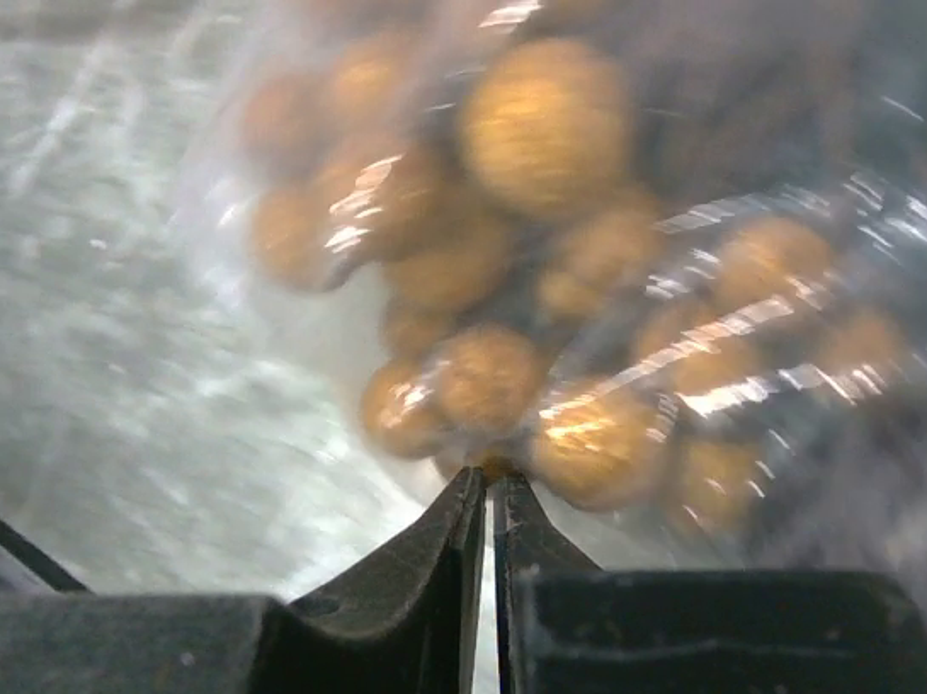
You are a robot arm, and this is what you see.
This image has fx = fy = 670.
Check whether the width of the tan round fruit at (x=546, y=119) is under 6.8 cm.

Yes

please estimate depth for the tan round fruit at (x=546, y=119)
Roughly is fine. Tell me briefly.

14 cm or so.

